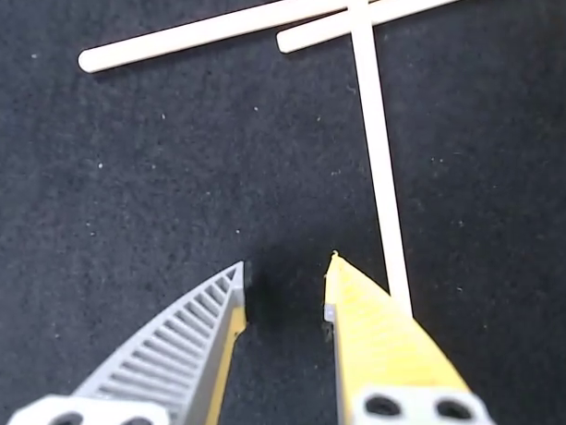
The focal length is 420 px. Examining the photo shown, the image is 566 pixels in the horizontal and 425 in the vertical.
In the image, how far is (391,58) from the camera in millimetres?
120

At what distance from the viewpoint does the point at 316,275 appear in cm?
12.6

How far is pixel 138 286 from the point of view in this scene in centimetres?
12.8

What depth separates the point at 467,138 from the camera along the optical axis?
122 millimetres

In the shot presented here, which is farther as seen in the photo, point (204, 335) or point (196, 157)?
point (196, 157)

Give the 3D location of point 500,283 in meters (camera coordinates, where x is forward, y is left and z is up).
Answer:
(0.126, -0.064, -0.021)

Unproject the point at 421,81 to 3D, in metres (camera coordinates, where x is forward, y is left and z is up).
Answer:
(0.121, -0.039, 0.037)

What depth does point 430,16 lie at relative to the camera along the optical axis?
0.12m

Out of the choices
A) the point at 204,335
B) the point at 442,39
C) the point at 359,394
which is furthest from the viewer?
the point at 442,39

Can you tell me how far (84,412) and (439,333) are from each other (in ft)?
0.32

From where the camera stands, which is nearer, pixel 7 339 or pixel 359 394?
pixel 359 394

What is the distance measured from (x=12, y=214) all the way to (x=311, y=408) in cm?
10.9

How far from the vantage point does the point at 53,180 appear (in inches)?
4.93

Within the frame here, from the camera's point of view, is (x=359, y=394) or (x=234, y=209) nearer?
(x=359, y=394)

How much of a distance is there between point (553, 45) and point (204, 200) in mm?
109

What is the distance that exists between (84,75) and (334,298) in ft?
0.31

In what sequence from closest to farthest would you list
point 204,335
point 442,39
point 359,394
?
1. point 359,394
2. point 204,335
3. point 442,39

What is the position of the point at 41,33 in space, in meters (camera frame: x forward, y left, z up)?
(0.121, 0.071, 0.052)

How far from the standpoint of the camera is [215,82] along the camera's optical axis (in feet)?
0.40

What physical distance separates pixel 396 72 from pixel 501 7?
34mm

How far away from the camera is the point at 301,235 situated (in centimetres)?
12.5

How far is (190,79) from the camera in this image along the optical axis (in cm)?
12.2

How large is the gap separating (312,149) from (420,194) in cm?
3.4
